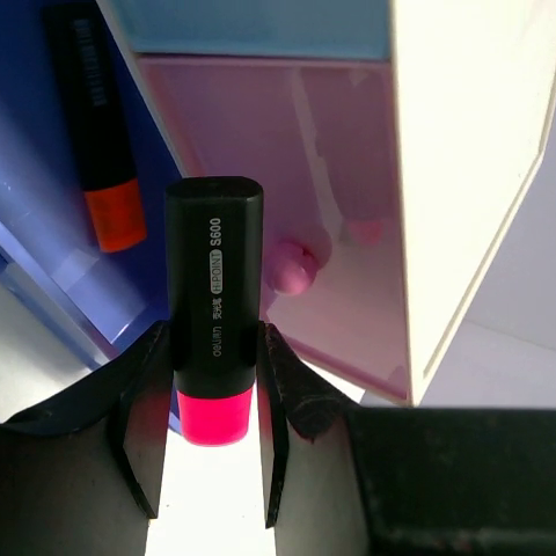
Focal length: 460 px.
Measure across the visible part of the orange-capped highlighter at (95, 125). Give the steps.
True span ~ 2.5 cm
Endpoints: (69, 131), (124, 119)
Span in the image = sqrt((124 - 69)**2 + (131 - 119)**2) = 56 px
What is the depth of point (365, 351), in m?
0.18
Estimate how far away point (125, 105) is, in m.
0.22
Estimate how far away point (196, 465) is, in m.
0.38
